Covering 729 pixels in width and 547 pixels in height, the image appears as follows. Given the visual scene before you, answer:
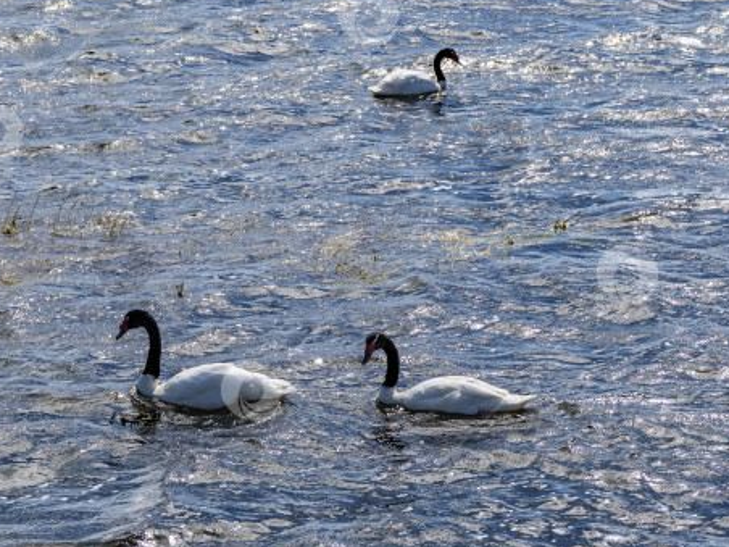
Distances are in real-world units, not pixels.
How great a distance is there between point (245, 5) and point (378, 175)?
11995 millimetres

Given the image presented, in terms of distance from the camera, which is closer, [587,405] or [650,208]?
[587,405]

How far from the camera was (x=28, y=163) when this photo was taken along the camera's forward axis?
2358cm

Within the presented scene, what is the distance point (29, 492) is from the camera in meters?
13.4

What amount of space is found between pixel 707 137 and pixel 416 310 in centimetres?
792

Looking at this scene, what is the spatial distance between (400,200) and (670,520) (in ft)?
31.6

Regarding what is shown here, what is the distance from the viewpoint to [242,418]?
14923 millimetres

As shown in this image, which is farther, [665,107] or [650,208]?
[665,107]

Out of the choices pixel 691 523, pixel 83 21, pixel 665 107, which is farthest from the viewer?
pixel 83 21

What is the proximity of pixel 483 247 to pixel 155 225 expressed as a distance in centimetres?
451

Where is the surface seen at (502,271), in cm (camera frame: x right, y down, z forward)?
(166, -2, 1862)

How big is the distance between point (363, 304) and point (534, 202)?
4342mm

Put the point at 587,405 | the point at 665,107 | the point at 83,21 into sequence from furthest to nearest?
the point at 83,21, the point at 665,107, the point at 587,405

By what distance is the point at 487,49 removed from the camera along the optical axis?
96.5 feet

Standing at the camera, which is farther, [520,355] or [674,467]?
[520,355]

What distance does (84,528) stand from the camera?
1266cm

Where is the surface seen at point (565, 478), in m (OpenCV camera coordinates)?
(1.73, 1.77, 13.32)

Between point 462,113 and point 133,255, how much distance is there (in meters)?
7.86

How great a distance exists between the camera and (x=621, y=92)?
26.1 metres

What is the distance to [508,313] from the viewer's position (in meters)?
17.3

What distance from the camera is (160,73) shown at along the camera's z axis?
28.6 m

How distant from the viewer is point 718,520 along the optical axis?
41.0 ft

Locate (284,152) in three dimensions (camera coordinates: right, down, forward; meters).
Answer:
(-1.23, -1.86, 23.71)
